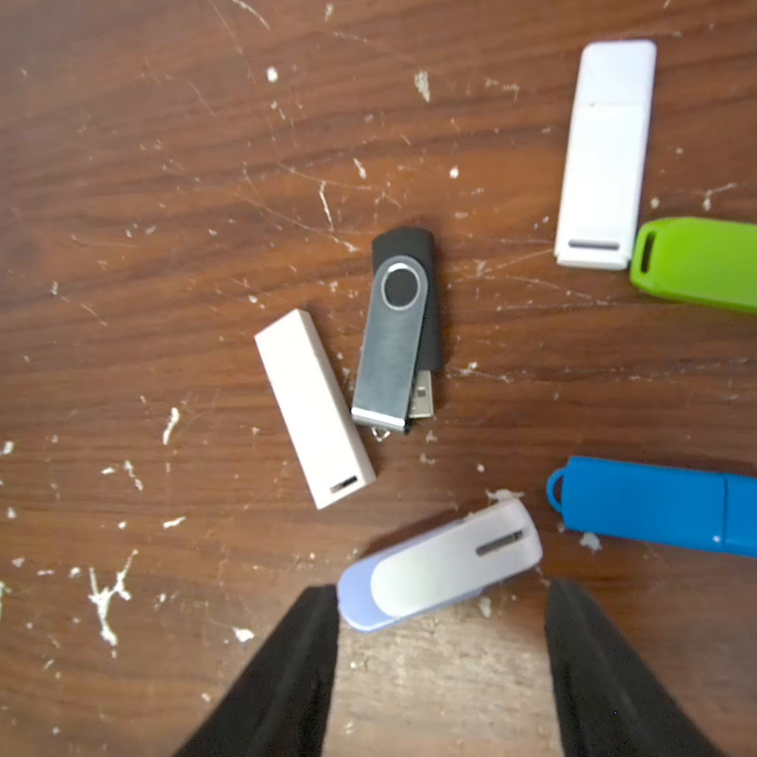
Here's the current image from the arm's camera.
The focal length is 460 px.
how far do the fingers have to go forward to get to the black-and-silver swivel drive
In centimetres, please. Number only.
6.2
I'm trying to aim at the black-and-silver swivel drive — tell me the sideways and up/down shift. In centimetres, please. Number only. Count left and up as positive.
+0.9, +3.3
